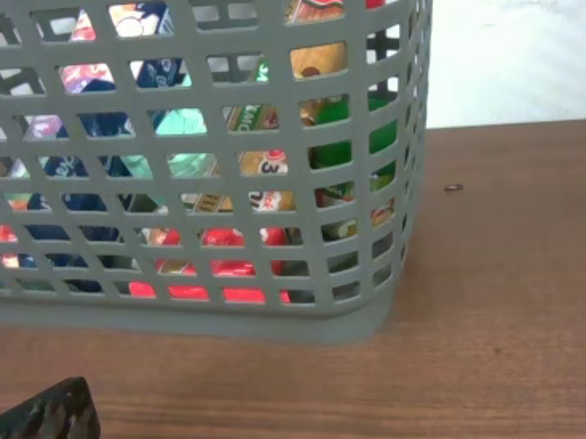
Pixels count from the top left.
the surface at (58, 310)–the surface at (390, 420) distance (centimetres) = 25.0
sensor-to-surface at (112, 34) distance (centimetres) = 22.3
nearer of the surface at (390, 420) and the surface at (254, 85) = surface at (254, 85)
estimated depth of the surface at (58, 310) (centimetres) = 39.5
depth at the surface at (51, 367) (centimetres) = 37.5
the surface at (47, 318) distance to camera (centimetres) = 40.6
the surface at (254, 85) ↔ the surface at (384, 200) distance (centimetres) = 9.3
